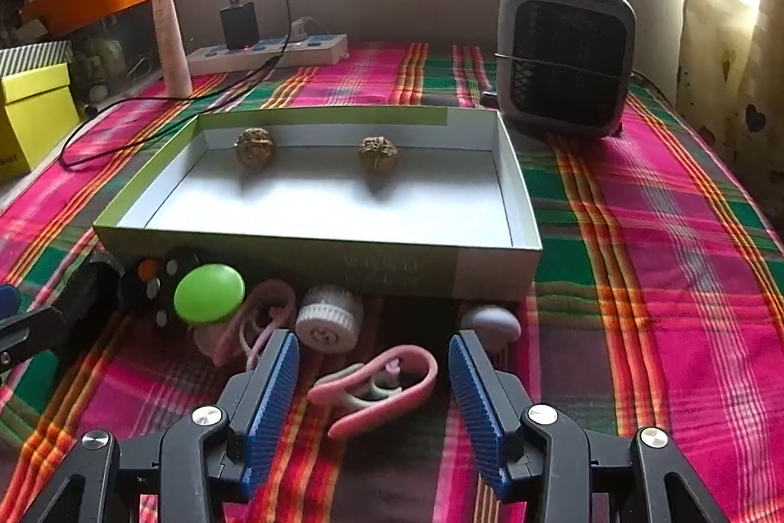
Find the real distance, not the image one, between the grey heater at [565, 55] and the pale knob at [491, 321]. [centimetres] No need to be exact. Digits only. 23
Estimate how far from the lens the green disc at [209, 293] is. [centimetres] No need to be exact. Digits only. 16
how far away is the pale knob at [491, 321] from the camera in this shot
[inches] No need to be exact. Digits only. 6
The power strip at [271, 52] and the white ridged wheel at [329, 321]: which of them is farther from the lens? power strip
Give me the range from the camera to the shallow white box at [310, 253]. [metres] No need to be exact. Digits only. 0.17
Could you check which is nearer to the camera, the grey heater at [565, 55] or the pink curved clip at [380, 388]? pink curved clip
